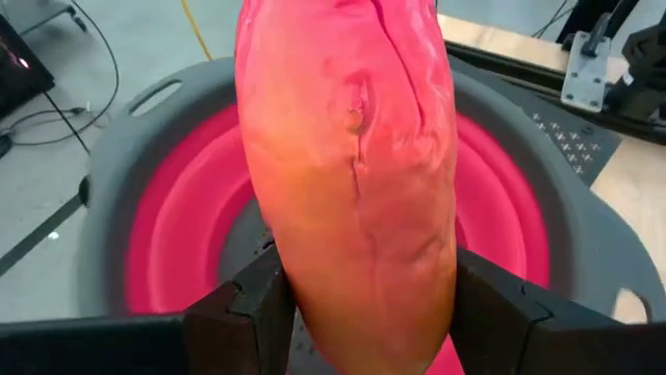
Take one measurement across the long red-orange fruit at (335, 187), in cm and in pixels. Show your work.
Actual size ≈ 4.6 cm
Endpoints: (254, 187), (453, 187)
Apparent size = 453 − 254 = 199 px
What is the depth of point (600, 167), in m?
0.24
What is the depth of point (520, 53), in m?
0.54
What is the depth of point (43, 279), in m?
1.23
